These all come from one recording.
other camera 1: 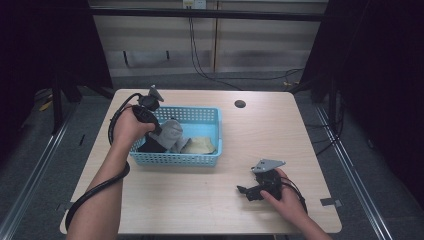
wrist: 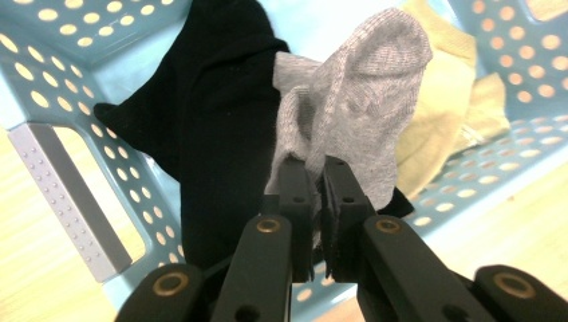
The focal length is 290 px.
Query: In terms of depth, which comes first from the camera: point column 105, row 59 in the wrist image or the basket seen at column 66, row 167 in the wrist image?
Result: The basket seen at column 66, row 167 in the wrist image
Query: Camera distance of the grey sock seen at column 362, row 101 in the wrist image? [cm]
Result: 11.3 centimetres
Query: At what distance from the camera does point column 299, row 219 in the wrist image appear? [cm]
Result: 7.8 centimetres
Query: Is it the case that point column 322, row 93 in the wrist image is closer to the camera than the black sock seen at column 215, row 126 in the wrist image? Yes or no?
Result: Yes
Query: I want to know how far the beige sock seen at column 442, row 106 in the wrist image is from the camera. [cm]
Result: 20.7 centimetres
